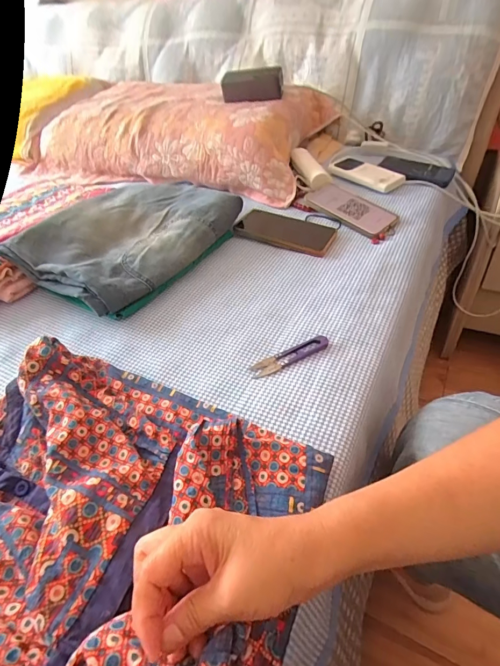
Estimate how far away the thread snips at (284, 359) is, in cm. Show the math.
Endpoints: (253, 373), (328, 340)
Actual size ≈ 9.8 cm
Size in pixels = √((328 − 253)² + (373 − 340)²) = 82 px
Focal length ≈ 380 px
Depth = focal length × actual size / size in pixels = 380 × 9.8 / 82 = 45.4 cm
